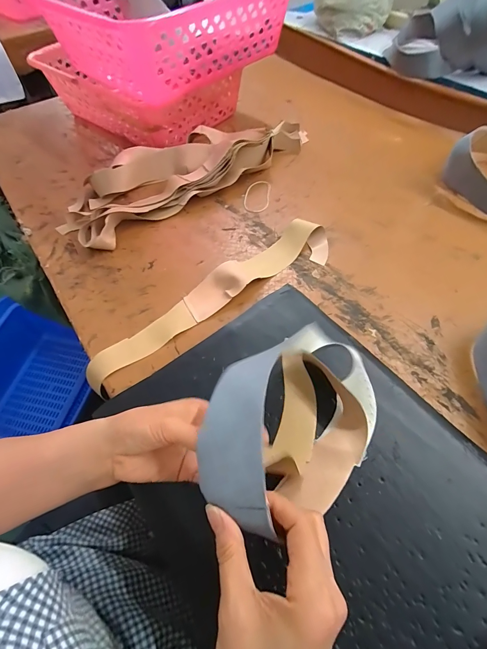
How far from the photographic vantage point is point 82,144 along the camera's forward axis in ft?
2.319

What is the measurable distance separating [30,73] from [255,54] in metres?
0.996

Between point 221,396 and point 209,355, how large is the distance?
0.134m

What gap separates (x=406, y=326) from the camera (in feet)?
1.397

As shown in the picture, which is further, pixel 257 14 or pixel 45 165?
pixel 45 165

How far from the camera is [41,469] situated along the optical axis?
27.4 cm

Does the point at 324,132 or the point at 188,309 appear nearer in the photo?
the point at 188,309

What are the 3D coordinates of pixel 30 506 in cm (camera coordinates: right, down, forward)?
(-19.2, 16.4, 27.3)

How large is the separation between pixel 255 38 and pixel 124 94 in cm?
27.2

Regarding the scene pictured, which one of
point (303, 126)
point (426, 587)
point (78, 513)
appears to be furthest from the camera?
point (303, 126)

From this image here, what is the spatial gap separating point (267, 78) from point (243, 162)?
0.390 metres

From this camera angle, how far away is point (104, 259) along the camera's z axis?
19.91 inches

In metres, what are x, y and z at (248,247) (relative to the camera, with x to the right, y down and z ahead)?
(0.009, -0.130, 0.513)

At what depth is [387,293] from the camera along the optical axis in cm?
45.8

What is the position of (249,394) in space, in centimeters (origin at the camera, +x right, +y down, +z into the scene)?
(0.5, 5.8, 25.0)

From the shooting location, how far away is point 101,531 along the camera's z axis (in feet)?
1.271

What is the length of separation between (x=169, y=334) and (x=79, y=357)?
3.080ft

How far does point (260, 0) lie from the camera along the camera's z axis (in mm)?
522

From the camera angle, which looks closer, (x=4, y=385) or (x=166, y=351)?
(x=166, y=351)

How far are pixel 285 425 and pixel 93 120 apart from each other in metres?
0.817

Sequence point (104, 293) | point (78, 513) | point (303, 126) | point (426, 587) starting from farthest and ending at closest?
point (303, 126) > point (104, 293) > point (78, 513) > point (426, 587)

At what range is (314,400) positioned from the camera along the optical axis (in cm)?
35.4

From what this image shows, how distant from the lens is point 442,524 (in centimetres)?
29.0
